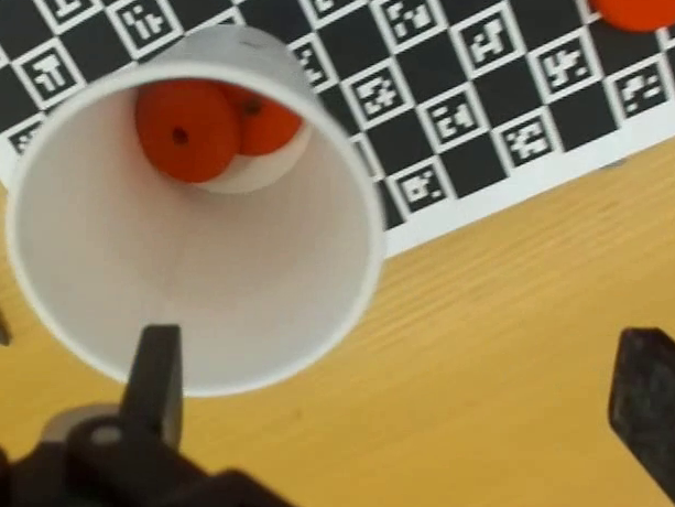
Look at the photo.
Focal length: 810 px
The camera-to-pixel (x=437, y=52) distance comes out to 280 mm.
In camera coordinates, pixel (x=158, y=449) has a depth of 110 mm.
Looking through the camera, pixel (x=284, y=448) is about 399 mm away.
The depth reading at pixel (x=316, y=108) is 184 mm.
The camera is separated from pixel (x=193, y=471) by 106 mm.
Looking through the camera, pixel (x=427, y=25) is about 275 mm away.
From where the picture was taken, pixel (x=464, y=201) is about 306 mm away.
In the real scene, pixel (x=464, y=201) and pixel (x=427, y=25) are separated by 67 mm, point to point.
